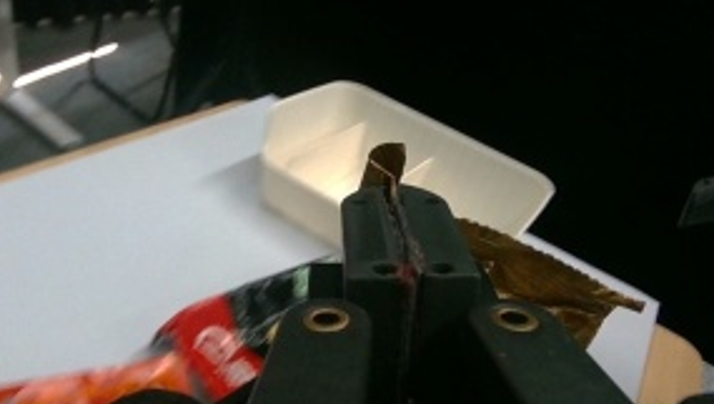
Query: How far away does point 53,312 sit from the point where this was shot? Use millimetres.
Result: I'd estimate 347 millimetres.
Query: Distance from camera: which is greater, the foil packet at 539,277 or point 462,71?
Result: Point 462,71, I'd say.
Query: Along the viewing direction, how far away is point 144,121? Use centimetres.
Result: 179.1 centimetres, roughly.
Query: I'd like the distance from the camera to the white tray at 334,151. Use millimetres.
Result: 525 millimetres, roughly.
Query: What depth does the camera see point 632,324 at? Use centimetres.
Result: 50.1 centimetres or so.
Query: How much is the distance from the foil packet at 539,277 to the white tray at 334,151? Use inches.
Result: 16.0 inches
